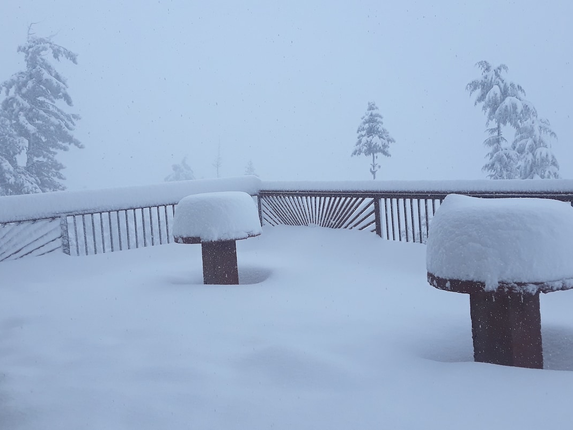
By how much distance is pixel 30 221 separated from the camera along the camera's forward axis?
27.0 ft

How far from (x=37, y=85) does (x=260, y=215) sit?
571 inches

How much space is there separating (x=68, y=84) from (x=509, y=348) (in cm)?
2218

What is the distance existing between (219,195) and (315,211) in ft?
13.4

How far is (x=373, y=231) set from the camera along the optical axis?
914 cm

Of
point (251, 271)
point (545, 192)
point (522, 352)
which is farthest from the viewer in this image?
point (251, 271)

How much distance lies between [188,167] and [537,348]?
44.9m

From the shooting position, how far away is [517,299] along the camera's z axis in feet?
10.6

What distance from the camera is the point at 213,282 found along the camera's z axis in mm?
6517

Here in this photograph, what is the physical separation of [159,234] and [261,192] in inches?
102

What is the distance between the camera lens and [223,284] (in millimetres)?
6502

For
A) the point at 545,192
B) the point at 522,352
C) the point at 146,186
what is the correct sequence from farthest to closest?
the point at 146,186, the point at 545,192, the point at 522,352

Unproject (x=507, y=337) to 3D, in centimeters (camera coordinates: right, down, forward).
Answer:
(144, 79, 327)

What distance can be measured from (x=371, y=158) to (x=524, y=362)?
3331cm

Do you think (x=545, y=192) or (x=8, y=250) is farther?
(x=8, y=250)

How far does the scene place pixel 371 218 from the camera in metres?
9.33

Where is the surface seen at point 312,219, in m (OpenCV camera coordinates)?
(0.54, 0.09, 10.47)

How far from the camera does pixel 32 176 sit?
66.2 ft

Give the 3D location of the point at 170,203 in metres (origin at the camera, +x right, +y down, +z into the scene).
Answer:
(-2.21, -0.23, 9.57)

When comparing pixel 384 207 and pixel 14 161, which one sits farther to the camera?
pixel 14 161

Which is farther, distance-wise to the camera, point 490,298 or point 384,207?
point 384,207

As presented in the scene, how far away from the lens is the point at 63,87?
21.1 meters

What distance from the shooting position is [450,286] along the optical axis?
3.20 meters
